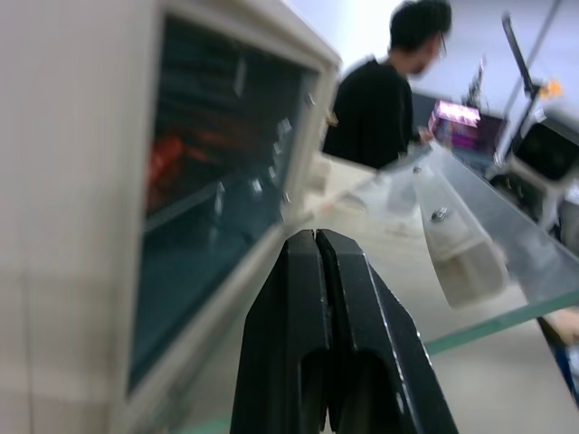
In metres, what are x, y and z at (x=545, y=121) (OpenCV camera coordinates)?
(0.182, -0.069, 0.250)

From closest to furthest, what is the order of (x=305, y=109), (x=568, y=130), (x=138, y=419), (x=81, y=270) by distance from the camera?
(x=81, y=270) → (x=138, y=419) → (x=568, y=130) → (x=305, y=109)

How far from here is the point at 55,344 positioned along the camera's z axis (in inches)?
4.15

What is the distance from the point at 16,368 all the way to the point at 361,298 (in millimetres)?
112

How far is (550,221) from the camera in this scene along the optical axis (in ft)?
0.868

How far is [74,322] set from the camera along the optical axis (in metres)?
0.099

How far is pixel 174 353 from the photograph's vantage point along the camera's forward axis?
178mm

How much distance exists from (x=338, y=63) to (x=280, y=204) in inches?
6.09

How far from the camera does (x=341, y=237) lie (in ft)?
0.282

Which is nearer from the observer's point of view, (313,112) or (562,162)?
(562,162)

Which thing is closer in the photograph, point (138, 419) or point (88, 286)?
point (88, 286)

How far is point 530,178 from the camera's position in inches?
10.40

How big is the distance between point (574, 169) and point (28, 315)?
1.016ft

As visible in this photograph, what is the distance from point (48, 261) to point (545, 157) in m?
0.300

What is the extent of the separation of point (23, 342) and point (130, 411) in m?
0.053

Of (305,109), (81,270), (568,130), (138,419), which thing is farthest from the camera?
(305,109)

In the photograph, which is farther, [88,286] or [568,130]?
[568,130]

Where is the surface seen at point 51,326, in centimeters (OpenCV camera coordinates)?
(-6.8, 3.1, 10.0)

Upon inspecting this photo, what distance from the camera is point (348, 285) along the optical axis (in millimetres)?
67

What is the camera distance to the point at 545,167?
254mm

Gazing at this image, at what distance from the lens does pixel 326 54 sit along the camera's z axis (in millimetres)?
288

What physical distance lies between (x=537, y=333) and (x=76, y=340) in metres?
0.376

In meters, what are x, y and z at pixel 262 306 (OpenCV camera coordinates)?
(-0.005, 0.017, 0.069)
